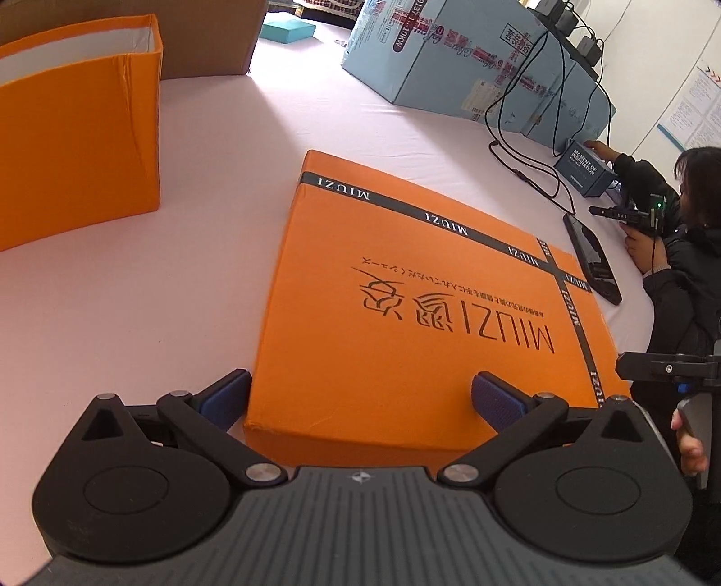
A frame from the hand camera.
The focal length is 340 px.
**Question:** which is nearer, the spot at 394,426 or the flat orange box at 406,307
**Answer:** the spot at 394,426

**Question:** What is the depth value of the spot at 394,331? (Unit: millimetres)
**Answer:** 157 millimetres

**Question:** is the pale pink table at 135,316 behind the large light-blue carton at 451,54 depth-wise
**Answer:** no

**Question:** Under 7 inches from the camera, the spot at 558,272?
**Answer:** no

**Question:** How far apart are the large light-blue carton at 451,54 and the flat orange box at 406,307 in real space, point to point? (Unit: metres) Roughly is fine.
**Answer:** 0.49 metres

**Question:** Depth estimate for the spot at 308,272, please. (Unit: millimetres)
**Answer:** 163 millimetres

